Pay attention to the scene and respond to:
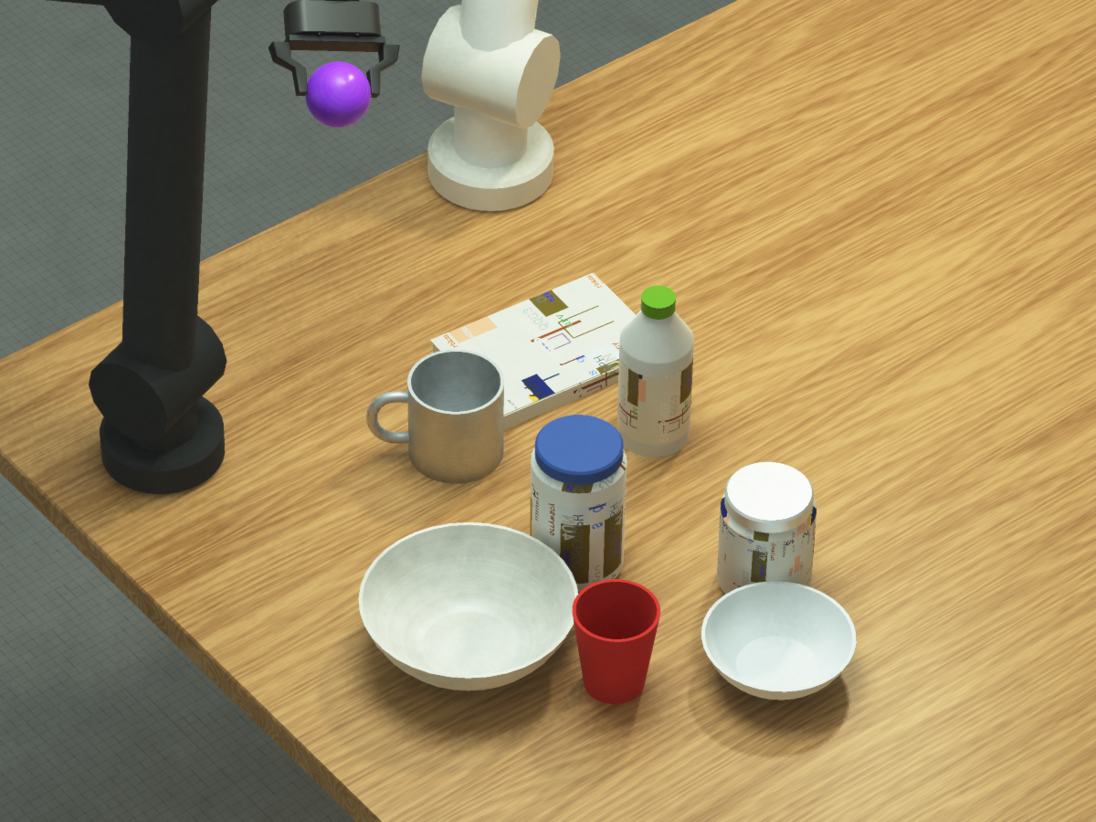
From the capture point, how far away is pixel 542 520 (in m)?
3.647

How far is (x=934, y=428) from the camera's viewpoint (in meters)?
3.851

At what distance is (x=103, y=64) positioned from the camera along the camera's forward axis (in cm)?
528.0

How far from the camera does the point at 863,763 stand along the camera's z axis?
3552mm

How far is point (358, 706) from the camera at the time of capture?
359.2 cm

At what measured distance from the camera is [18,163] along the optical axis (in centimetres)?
513.7

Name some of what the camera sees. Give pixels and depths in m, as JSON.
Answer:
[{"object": "jar", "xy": [766, 527], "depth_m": 3.613}, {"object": "bowl", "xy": [468, 605], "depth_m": 3.674}]

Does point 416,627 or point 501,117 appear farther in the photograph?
point 501,117

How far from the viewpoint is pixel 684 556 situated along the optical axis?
3728mm

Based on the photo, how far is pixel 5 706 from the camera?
448.4 cm

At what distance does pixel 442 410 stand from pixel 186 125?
1.255 feet

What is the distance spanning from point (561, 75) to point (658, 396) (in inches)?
61.32

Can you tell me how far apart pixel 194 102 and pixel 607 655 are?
22.14 inches

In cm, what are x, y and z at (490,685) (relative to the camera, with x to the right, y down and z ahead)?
(-4.8, 22.6, 355.9)

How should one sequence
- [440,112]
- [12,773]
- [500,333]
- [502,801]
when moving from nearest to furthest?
1. [502,801]
2. [500,333]
3. [12,773]
4. [440,112]

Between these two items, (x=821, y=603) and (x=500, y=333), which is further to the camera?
(x=500, y=333)

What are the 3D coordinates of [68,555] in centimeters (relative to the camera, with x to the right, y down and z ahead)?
(-51.6, 15.6, 464.9)

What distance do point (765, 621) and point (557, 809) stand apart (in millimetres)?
270
